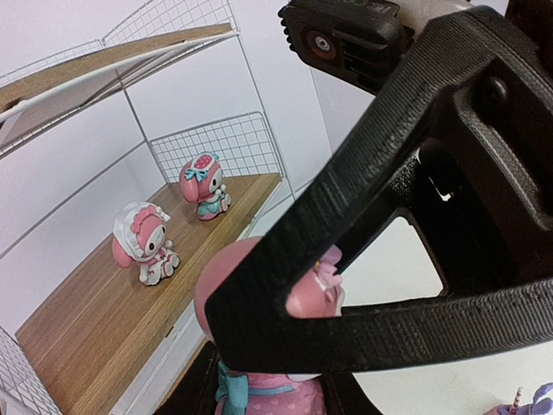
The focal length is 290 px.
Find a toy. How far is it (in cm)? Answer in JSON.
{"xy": [200, 179], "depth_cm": 24.5}
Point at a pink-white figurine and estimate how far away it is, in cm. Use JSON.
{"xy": [139, 242], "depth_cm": 19.2}
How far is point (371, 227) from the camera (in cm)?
10.3
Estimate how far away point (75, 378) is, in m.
0.15
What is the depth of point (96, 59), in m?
0.13
